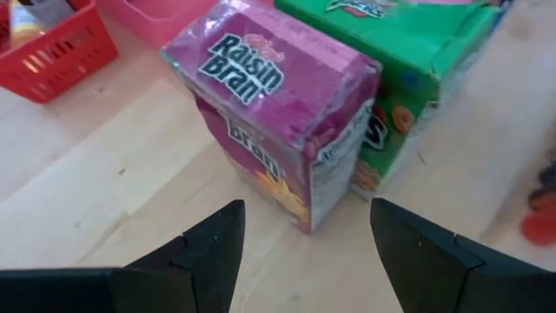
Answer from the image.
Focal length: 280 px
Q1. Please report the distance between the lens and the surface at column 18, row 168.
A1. 23.4 cm.

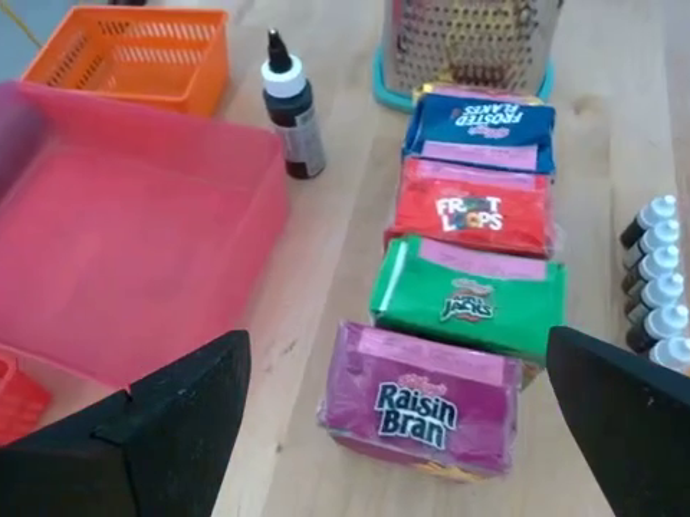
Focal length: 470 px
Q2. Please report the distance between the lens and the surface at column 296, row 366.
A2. 30.1 cm.

